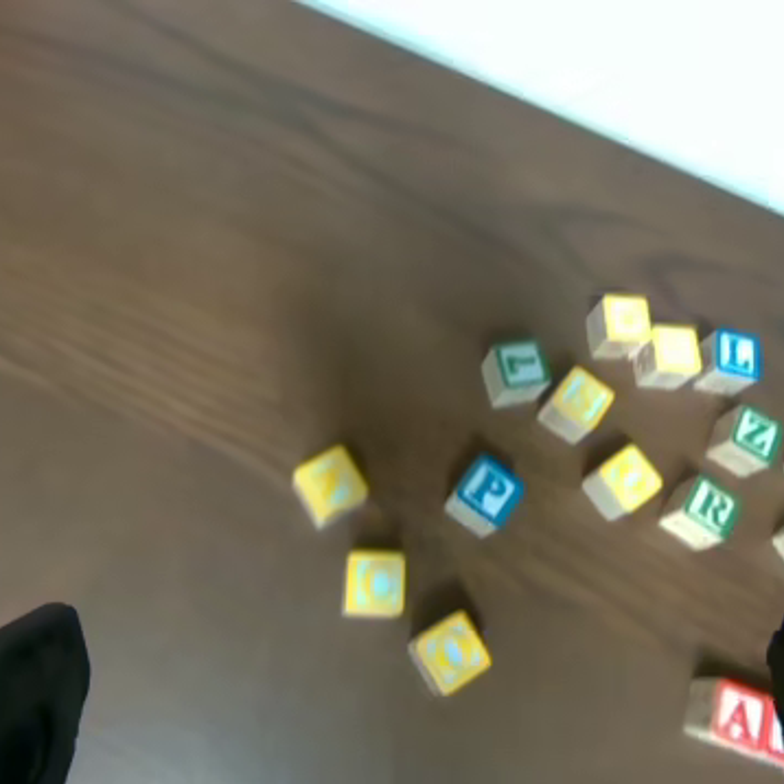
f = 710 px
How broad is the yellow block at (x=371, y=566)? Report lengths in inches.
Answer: 1.1
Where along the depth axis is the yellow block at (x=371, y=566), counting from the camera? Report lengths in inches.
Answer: 14.5
